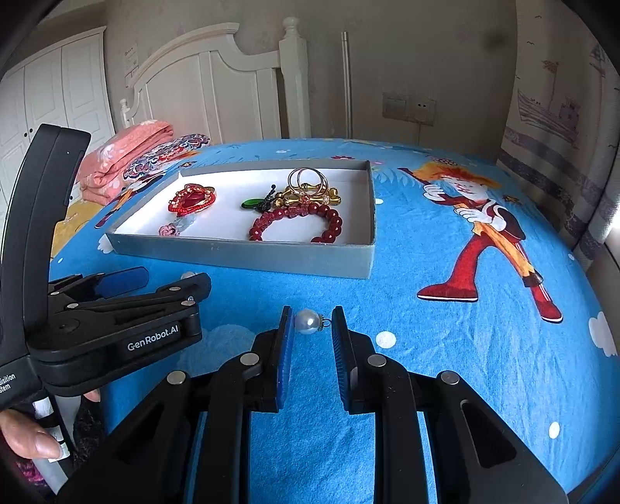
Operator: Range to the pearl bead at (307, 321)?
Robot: About 4.9 in from the camera.
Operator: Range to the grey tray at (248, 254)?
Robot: About 6.9 in from the camera.
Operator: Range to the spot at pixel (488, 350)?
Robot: About 4.6 in from the camera.
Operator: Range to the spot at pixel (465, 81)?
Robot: About 18.6 in from the camera.
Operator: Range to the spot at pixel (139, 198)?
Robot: About 14.0 in from the camera.
